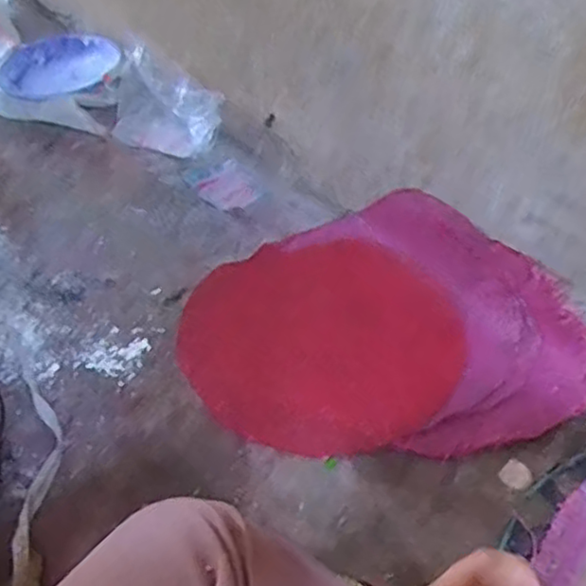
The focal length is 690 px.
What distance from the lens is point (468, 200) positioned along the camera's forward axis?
2.784ft

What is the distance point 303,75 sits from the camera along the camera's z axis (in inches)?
37.40

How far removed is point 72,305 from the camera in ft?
2.950

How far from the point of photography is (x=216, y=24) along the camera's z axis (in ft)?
3.527

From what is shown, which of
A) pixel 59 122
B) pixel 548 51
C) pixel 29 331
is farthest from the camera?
pixel 59 122

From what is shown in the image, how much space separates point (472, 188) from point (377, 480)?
0.367m

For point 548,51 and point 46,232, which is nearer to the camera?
point 548,51

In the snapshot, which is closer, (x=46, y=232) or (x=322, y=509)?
(x=322, y=509)

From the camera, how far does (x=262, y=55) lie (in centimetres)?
98.9

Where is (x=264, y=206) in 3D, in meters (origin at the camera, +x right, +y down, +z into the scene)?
(-0.044, -0.133, 1.059)

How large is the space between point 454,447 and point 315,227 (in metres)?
0.394

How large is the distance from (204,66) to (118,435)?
0.631 meters

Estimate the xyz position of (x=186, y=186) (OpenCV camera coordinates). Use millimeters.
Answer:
(-170, -168, 1088)

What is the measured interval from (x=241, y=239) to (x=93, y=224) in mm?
227

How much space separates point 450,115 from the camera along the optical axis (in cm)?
81.5

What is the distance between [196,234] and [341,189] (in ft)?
0.726

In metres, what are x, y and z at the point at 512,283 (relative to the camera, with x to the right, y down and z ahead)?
(0.274, -0.012, 0.854)

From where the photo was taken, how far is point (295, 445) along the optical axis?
30.59 inches

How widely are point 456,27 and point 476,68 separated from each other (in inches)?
1.92

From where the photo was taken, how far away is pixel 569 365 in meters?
0.822

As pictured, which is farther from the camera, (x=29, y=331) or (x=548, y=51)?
(x=29, y=331)

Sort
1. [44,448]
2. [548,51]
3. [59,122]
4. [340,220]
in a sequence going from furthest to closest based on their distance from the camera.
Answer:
1. [59,122]
2. [340,220]
3. [44,448]
4. [548,51]

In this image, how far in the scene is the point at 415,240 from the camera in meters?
0.908
